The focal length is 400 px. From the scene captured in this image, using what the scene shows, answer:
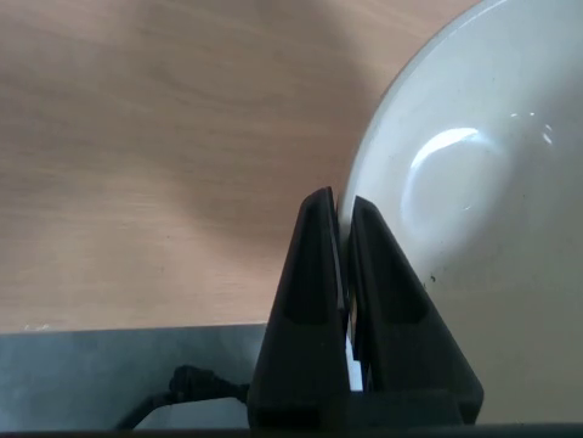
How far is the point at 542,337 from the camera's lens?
15.5cm

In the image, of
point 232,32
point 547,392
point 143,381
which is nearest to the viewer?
point 547,392

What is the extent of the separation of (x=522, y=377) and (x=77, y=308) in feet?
0.56

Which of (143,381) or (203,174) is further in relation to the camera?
(143,381)

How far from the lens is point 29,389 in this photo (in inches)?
30.78

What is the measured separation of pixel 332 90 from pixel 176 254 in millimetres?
119

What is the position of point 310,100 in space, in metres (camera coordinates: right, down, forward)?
(0.010, -0.062, 0.207)

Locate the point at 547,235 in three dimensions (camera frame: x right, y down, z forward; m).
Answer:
(0.111, 0.007, 0.165)

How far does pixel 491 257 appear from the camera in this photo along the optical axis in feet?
0.56

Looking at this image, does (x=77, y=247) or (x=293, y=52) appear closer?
(x=77, y=247)

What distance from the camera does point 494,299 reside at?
0.545 ft

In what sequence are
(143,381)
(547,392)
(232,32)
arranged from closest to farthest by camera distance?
1. (547,392)
2. (232,32)
3. (143,381)

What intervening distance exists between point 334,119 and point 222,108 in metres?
0.06

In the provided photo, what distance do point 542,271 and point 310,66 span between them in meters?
0.15

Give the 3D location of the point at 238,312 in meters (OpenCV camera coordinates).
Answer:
(-0.023, 0.040, 0.173)

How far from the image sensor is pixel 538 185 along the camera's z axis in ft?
0.54

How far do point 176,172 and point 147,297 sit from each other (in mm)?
53

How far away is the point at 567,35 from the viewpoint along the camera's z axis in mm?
131

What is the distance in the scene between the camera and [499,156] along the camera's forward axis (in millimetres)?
163

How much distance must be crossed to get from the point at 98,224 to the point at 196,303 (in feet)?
0.16

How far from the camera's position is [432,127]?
15.2 centimetres

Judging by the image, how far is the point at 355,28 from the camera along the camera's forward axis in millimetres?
229

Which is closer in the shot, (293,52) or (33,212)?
(33,212)
